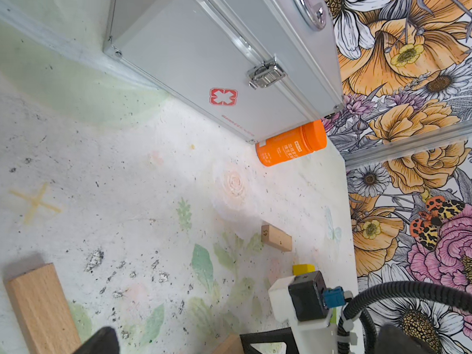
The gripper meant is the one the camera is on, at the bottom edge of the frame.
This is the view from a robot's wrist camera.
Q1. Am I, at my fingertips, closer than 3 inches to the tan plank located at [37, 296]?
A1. no

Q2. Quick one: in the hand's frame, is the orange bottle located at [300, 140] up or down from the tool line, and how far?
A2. 1.6 inches down

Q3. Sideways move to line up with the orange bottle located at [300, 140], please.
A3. 3.3 inches to the right

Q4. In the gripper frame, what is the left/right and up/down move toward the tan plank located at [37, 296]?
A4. 5.4 inches to the left, 2.1 inches down

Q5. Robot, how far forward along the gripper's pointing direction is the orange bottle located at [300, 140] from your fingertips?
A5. approximately 13.7 inches

